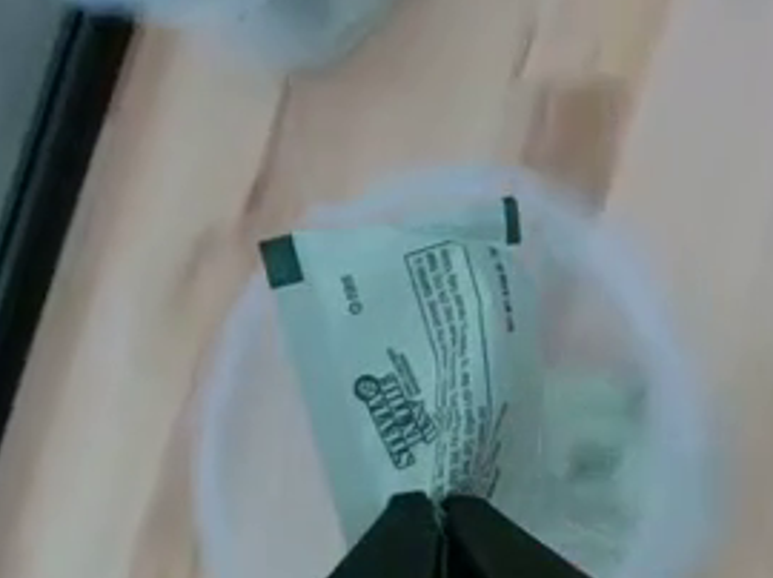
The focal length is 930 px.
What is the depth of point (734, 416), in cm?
22.2
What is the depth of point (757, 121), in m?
0.23
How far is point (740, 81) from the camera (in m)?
0.24
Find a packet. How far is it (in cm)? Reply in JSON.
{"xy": [405, 301], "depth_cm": 11.4}
